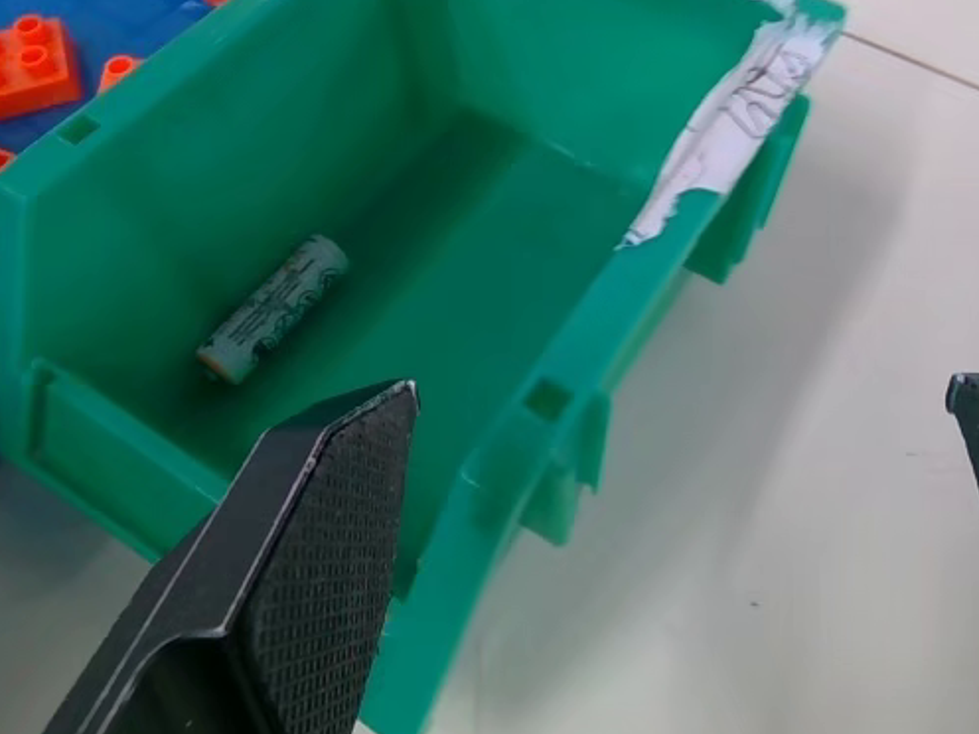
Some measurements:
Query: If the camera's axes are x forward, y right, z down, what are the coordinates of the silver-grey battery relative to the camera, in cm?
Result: 22.2, -7.7, -1.8
